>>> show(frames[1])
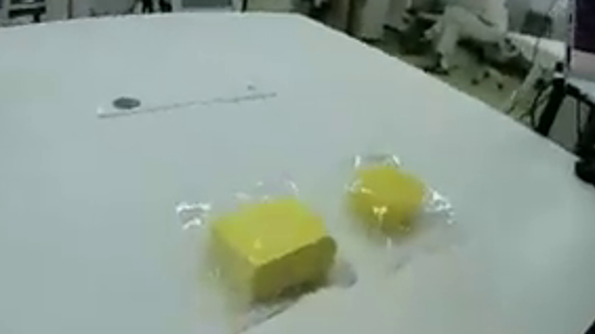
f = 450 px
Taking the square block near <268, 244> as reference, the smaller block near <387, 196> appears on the right side in the photo.
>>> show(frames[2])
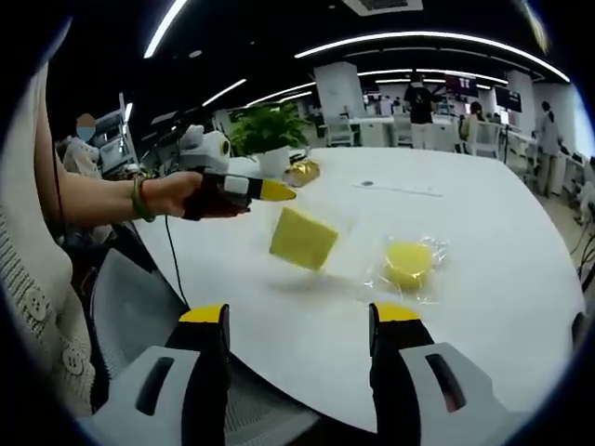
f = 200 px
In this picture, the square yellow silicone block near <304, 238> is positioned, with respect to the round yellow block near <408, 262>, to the left.
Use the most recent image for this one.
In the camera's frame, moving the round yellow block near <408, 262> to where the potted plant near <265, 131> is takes 0.296 meters to the left, 0.414 meters up and 0.450 meters forward.
